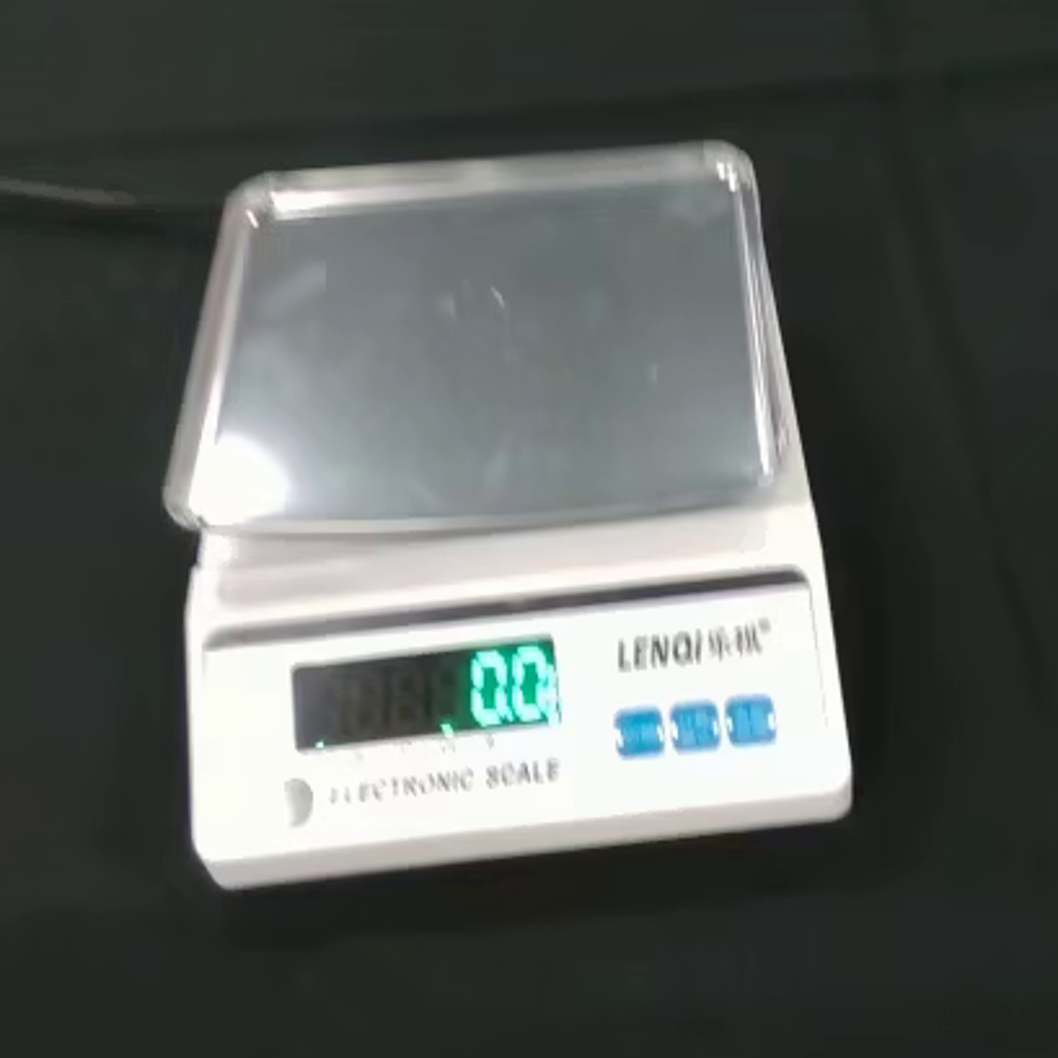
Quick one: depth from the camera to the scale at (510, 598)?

approx. 18.3 inches

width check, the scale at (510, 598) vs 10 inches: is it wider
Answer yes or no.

no

